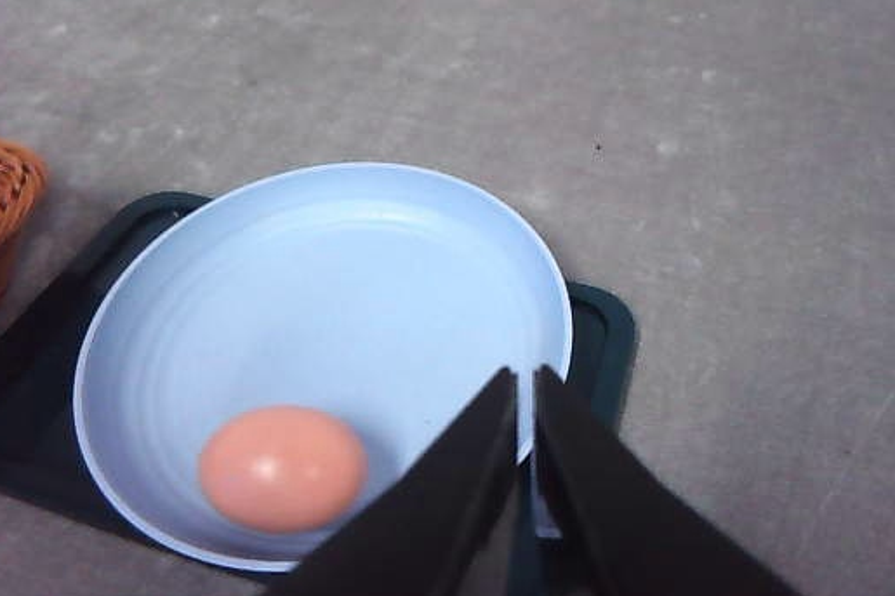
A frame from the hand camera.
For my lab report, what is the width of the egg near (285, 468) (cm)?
Roughly 5.9 cm.

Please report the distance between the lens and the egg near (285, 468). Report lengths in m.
Roughly 0.275 m.

